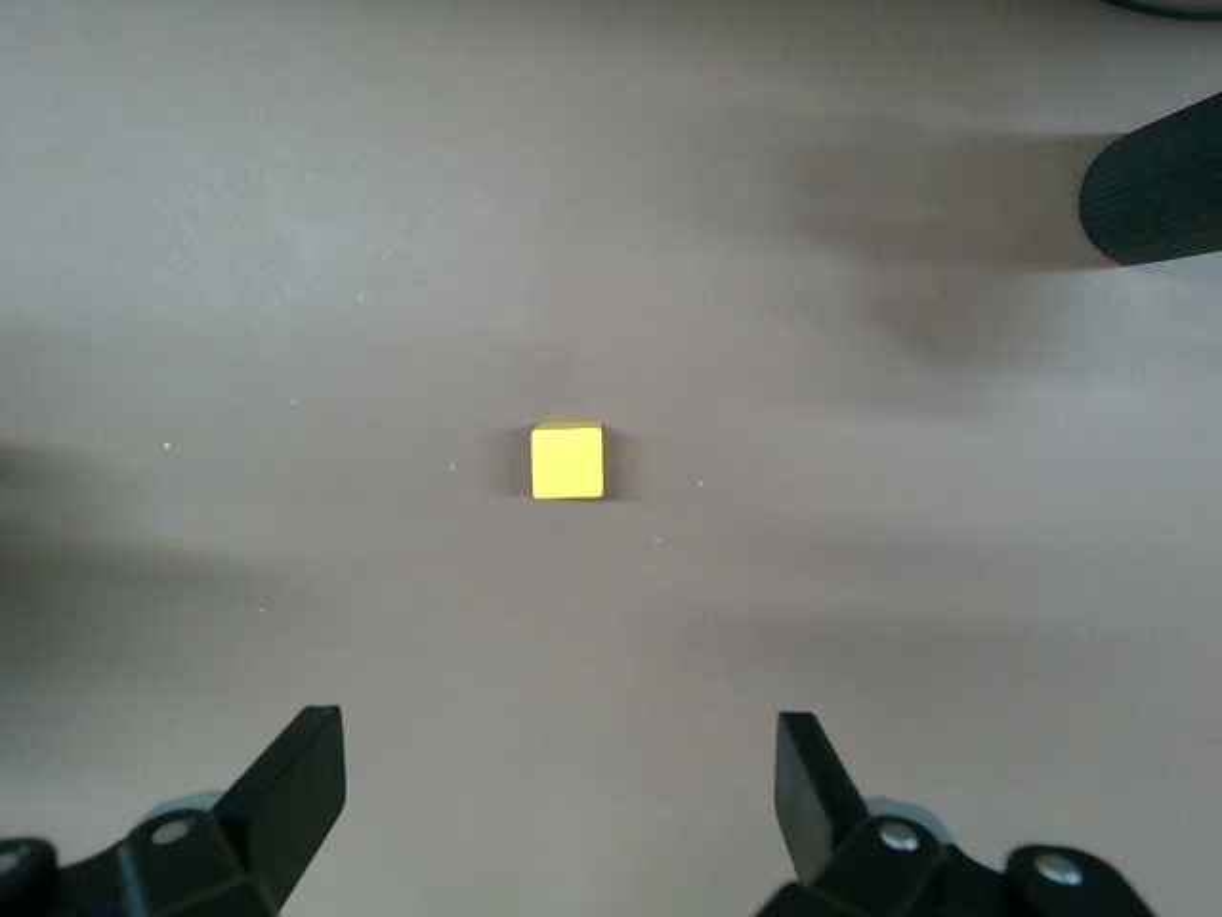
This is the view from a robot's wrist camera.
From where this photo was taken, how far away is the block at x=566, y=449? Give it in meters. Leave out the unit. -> 0.520
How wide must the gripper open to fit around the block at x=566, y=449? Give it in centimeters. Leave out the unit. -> 5.0
